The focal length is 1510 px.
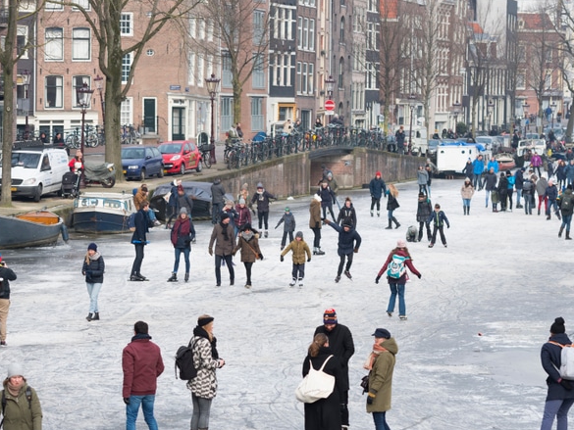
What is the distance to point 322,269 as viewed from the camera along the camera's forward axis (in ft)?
108

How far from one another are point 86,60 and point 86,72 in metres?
0.65

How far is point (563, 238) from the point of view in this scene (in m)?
42.5

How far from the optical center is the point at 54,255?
36269 mm

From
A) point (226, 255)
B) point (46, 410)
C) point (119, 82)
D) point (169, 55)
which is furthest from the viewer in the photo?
point (169, 55)

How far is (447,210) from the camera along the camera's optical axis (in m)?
54.2

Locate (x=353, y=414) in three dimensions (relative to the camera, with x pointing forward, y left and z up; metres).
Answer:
(17.55, -0.78, -2.33)

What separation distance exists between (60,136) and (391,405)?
49.2m

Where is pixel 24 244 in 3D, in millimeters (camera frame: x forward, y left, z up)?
(37873, 6580, -737)

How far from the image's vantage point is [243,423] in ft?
55.9

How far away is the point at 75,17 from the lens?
7520 cm

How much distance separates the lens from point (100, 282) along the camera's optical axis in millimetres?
24313

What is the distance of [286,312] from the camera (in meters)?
26.1

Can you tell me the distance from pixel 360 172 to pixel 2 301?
2165 inches

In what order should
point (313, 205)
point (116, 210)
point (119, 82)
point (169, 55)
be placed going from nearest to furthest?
point (313, 205) → point (116, 210) → point (119, 82) → point (169, 55)

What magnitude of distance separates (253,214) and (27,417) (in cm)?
3784

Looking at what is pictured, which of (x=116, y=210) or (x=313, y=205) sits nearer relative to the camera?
(x=313, y=205)

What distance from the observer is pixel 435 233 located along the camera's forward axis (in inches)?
1531

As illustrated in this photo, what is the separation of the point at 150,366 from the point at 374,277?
56.4 feet

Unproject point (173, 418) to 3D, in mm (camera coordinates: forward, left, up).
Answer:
(17153, 1294, -2319)

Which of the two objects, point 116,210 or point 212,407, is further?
point 116,210

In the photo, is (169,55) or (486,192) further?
(169,55)

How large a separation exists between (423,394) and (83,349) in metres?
5.49
